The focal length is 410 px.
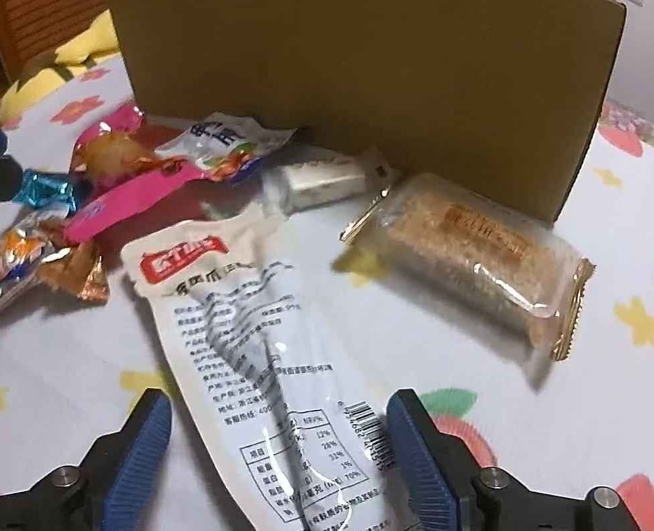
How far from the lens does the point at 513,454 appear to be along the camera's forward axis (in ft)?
0.392

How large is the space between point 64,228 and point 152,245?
0.044m

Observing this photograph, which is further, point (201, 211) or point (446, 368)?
point (201, 211)

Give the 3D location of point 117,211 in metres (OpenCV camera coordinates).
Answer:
(-0.091, -0.025, 0.162)

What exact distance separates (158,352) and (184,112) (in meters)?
0.190

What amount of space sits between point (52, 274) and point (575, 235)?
0.256 meters

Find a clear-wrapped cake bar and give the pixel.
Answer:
[476,262]

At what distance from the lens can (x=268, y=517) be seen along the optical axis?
0.322 ft

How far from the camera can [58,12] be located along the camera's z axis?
0.634 m

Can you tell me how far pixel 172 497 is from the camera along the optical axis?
0.358ft

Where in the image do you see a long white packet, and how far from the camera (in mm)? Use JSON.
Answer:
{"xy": [276, 381], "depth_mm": 121}

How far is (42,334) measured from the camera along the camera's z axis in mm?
148

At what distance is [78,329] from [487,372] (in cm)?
16.8

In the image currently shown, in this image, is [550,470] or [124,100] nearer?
[550,470]

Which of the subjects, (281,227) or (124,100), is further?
(124,100)

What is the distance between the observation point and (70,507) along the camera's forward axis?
0.059 m

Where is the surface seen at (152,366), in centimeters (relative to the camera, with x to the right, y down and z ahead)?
(-6.5, 3.8, 14.1)

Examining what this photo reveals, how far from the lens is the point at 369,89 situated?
19.2cm

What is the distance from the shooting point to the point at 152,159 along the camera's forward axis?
0.618 feet
